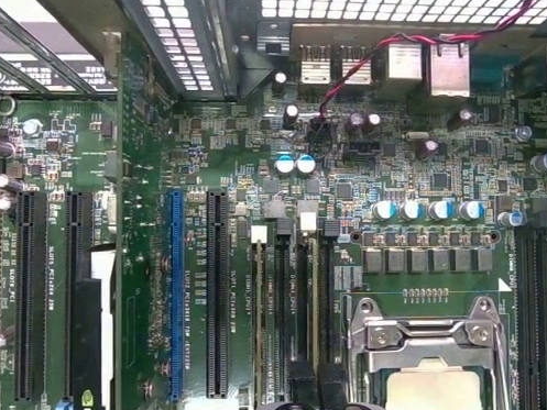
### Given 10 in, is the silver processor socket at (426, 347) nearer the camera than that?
Yep

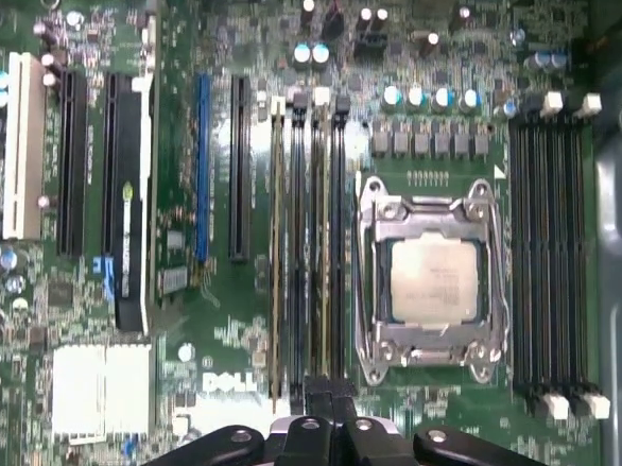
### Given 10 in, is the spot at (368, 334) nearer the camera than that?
Yep

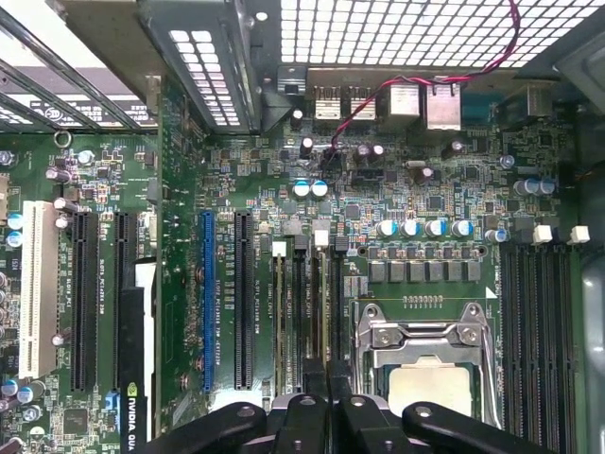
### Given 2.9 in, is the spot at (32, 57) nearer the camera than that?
Nope

